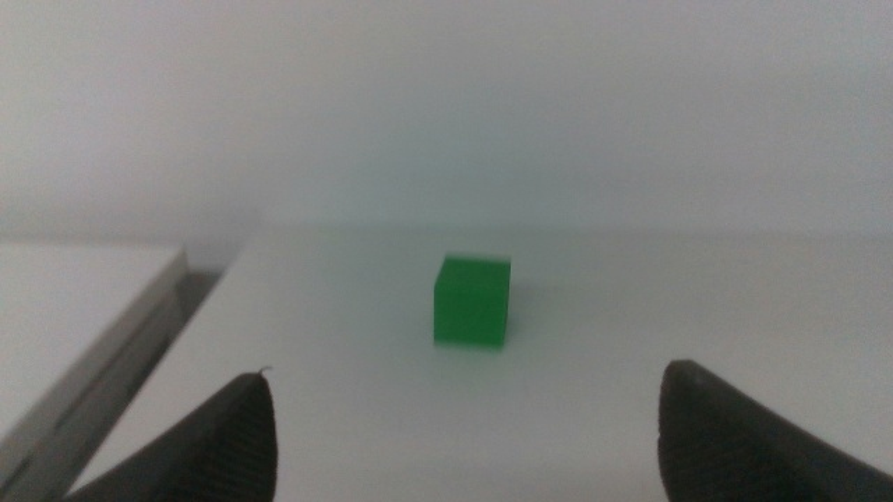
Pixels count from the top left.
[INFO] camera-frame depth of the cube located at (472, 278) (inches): 17.7
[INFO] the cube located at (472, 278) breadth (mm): 52
